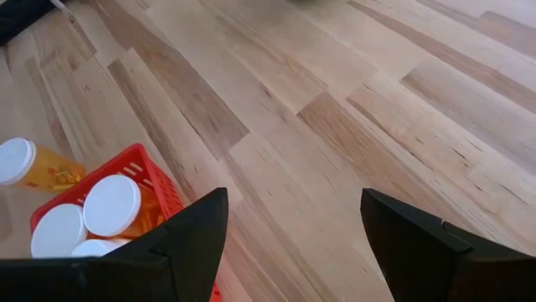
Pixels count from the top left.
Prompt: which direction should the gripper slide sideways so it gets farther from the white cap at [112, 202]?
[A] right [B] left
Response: A

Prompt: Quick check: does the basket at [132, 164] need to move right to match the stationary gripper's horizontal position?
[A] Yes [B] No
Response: A

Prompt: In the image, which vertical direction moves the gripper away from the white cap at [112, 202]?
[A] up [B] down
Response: A

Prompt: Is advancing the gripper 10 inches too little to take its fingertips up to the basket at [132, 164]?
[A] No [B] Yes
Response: A

